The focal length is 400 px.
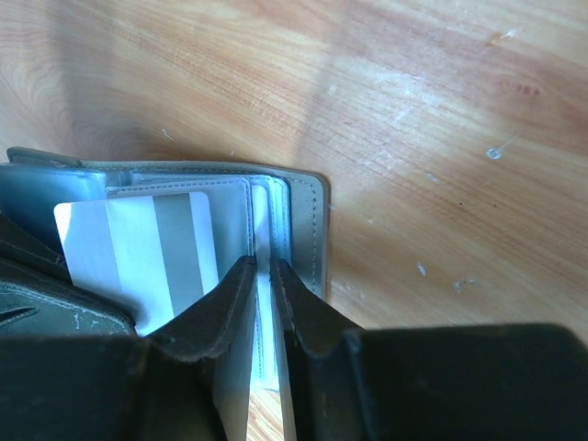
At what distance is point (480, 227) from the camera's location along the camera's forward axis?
0.357 ft

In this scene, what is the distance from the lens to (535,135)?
3.72 inches

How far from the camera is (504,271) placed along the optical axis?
10.9 cm

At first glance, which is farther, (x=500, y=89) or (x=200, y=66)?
(x=200, y=66)

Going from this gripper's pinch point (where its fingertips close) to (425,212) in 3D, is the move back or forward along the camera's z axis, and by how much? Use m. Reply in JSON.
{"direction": "back", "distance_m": 0.033}

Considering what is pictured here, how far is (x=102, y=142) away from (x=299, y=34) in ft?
0.430

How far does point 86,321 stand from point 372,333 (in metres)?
0.135

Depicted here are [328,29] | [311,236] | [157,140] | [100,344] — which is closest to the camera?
[100,344]

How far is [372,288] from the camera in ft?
0.445

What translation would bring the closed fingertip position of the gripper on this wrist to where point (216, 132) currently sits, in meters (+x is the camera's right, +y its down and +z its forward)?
(-0.015, -0.051, 0.002)

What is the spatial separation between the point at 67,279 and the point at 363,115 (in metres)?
0.121

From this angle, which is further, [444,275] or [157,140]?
[157,140]

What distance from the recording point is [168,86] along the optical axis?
0.156m

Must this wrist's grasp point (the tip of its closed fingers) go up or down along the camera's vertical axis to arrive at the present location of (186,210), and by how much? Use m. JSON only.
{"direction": "up", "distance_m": 0.021}

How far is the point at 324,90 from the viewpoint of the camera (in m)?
0.120

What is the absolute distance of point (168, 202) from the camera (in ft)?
0.436

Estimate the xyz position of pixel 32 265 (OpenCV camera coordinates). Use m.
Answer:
(-0.098, 0.017, 0.141)

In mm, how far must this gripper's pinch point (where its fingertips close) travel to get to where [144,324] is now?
49

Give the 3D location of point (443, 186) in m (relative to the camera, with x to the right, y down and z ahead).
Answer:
(0.041, -0.009, 0.110)

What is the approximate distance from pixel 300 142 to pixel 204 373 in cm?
9.6

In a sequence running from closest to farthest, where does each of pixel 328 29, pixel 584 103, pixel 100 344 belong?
pixel 100 344
pixel 584 103
pixel 328 29

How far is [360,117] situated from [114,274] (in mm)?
102

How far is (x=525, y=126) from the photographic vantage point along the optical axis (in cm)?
9.5

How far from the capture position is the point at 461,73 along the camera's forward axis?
98 mm

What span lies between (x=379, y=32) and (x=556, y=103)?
0.148 feet

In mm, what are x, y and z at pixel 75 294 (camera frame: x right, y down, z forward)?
(-79, 27, 138)

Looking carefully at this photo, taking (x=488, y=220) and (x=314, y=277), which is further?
(x=314, y=277)
